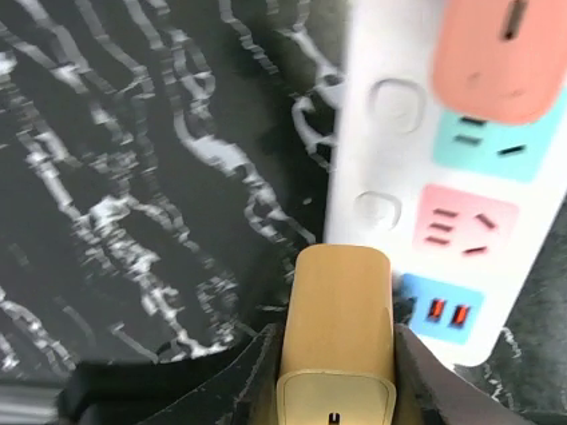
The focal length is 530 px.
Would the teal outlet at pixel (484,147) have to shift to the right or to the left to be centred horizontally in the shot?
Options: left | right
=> left
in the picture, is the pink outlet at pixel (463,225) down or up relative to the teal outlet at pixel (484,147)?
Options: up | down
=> down
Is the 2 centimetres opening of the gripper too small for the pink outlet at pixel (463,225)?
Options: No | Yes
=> Yes
